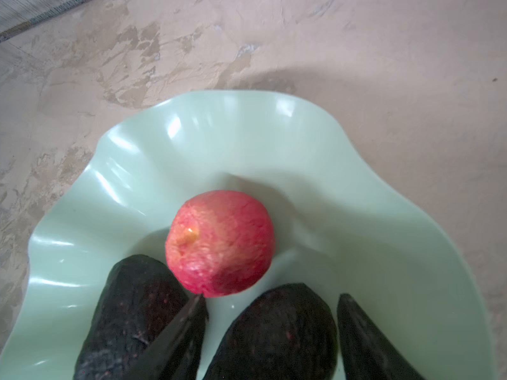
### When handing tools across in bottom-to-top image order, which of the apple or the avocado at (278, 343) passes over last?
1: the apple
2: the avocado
1: the apple

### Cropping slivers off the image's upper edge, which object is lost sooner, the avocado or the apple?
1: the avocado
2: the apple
2: the apple

